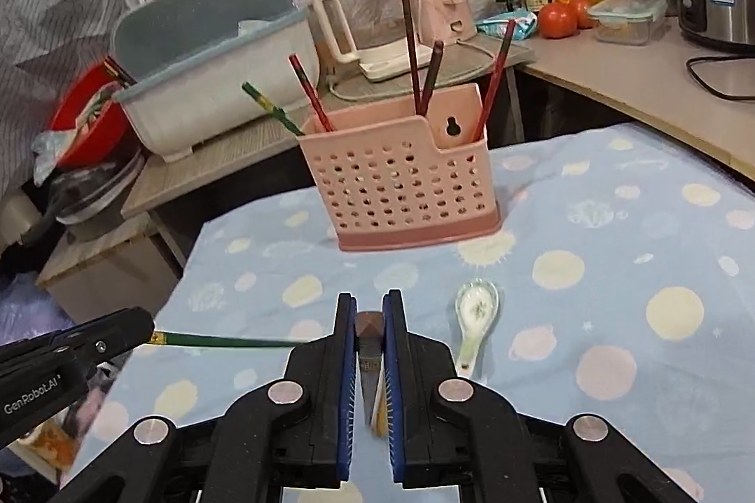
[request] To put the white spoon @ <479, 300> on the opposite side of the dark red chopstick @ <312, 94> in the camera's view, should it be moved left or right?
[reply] left
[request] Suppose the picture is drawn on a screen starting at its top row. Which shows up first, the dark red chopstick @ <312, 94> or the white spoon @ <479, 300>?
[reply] the dark red chopstick
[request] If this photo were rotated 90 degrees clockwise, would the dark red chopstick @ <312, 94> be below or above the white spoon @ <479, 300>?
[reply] above
